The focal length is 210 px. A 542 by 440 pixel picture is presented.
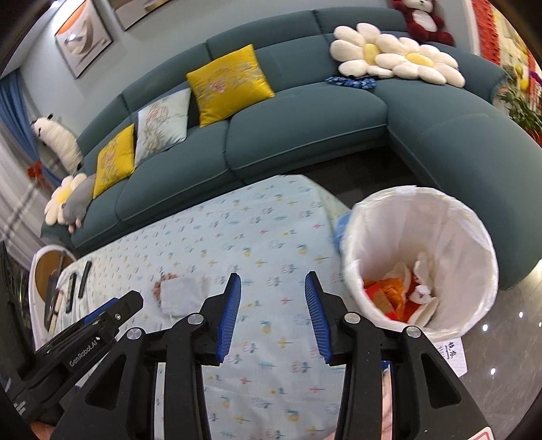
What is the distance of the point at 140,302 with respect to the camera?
152mm

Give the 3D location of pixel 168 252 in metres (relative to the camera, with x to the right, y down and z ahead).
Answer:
(-0.237, 0.057, 0.436)

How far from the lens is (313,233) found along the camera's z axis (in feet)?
1.126

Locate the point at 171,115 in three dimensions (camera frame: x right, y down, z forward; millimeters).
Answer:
(-554, -620, 942)

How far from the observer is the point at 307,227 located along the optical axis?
13.95 inches

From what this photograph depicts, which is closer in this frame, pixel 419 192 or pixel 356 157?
pixel 419 192

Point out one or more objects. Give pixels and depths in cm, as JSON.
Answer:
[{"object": "white-lined round trash bin", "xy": [420, 261], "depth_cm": 32.6}]

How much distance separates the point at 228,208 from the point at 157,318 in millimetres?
279

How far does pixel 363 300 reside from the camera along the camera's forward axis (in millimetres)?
223

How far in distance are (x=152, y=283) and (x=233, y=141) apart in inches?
24.73

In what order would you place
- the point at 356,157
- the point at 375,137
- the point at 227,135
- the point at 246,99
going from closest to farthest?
1. the point at 375,137
2. the point at 227,135
3. the point at 246,99
4. the point at 356,157

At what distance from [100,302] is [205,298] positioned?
38.9cm

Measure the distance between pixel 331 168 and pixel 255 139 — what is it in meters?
0.491

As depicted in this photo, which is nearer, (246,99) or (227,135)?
(227,135)

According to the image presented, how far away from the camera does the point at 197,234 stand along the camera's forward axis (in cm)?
43.8

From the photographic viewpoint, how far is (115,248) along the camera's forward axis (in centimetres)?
53.2

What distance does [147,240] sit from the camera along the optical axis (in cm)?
49.8

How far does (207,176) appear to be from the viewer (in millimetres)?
820
